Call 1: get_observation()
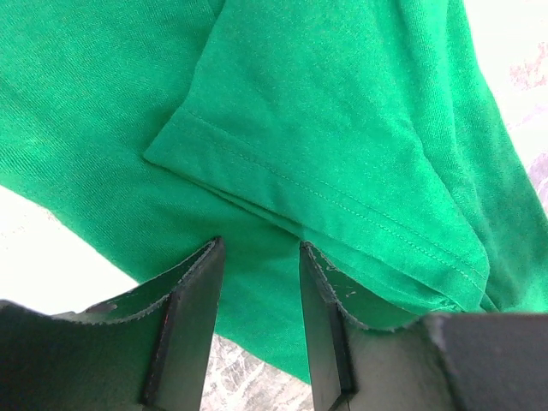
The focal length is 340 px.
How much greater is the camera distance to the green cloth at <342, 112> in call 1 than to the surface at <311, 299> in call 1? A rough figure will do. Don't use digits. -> Forty-three millimetres.
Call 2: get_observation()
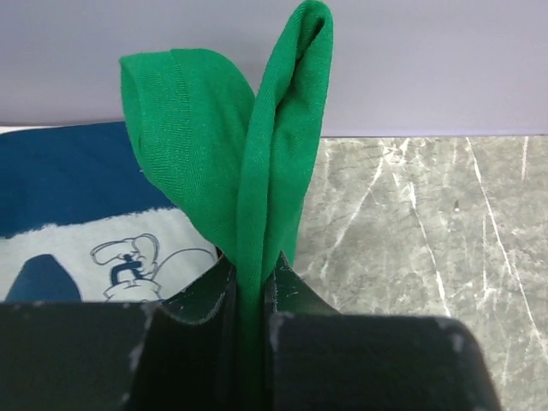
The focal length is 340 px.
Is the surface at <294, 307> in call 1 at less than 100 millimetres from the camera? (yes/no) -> No.
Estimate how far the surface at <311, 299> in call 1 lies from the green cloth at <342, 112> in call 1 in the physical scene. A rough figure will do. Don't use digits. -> Eighty-five millimetres.
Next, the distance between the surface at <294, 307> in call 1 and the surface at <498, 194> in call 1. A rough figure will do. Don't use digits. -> One hundred fifty-one millimetres.
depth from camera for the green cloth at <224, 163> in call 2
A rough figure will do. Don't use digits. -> One hundred twenty-five millimetres.
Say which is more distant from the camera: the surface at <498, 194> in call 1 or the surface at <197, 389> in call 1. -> The surface at <498, 194> in call 1.
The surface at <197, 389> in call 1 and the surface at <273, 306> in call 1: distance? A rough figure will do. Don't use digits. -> Sixty-eight millimetres.
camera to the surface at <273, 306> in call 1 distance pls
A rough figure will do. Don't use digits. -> One hundred seventy millimetres.
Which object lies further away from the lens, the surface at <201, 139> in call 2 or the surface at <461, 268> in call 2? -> The surface at <461, 268> in call 2.
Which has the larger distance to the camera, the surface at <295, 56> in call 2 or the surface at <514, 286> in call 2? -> The surface at <514, 286> in call 2.
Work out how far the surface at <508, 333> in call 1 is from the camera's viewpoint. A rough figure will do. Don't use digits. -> Thirty-two millimetres.
